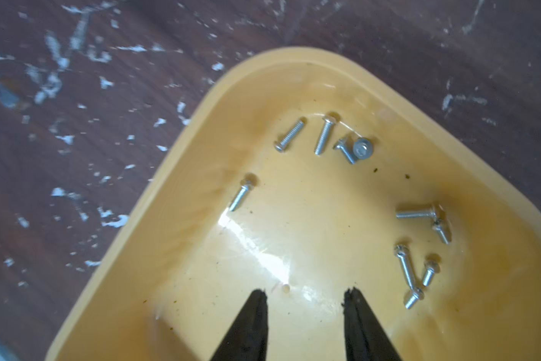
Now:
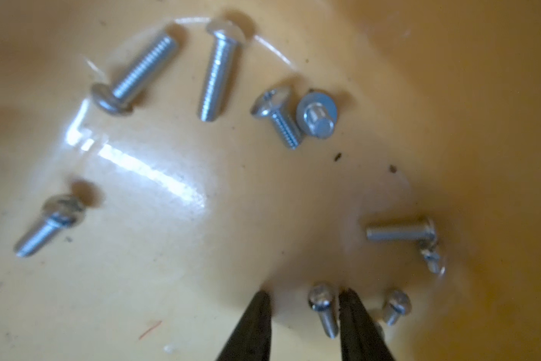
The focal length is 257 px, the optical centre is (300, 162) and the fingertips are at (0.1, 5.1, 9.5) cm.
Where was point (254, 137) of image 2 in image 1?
[334, 160]
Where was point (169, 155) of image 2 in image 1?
[301, 173]
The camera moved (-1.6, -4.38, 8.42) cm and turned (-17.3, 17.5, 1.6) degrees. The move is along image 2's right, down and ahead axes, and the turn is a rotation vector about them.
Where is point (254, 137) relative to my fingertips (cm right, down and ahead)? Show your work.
Match in image 1: (334, 160)
Lens distortion: small
Without the rotation = (334, 160) rotated by (17.3, -17.5, -1.6) degrees = (253, 79)
Shift in y = 79 - 137 = -58 px
Pixels from centre = 79 - 162 = -83 px
Depth = (focal length · move down - pixels from centre · move ahead) / shift = (257 · (-4.38) - (-83) · 8.42) / (-58) = (-1125.66 - (-698.86)) / (-58) = -426.8 / (-58) = 7.4 cm
Right of the camera = (x - centre x) · depth / focal length = (254 - 300) · 7.4 / 257 = -1.3 cm
Down from the camera = (y - centre y) · depth / focal length = (137 - 162) · 7.4 / 257 = -0.7 cm
From the fingertips = (right, down, depth) - fingertips = (-1.3, -0.7, 7.4) - (0.1, 5.1, 9.5) = (-1.4, -5.8, -2.1) cm
Would closing now pinch that exact spot? no
